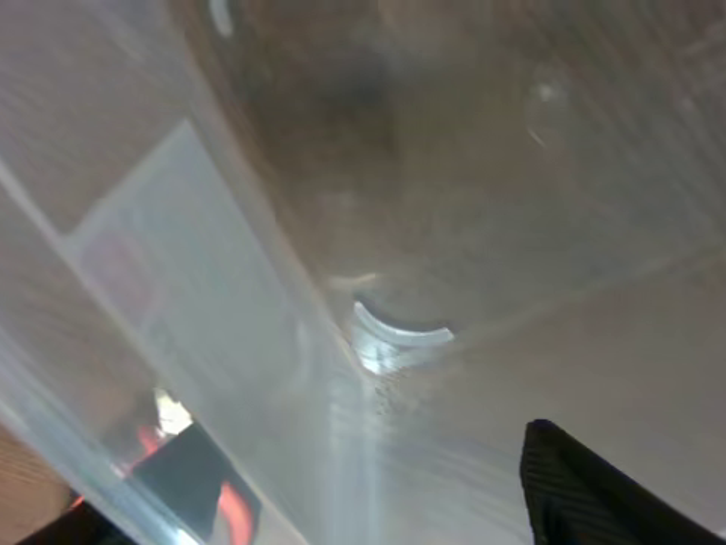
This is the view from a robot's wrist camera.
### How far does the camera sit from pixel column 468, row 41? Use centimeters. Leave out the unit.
13.4

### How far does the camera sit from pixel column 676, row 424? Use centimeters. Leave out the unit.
22.9

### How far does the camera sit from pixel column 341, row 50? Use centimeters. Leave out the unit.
13.2

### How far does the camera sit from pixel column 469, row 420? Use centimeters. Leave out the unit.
20.8

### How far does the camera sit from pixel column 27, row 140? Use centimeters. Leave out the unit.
13.3

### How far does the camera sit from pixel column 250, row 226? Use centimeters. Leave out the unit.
14.9

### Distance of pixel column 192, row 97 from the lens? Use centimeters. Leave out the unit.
13.3

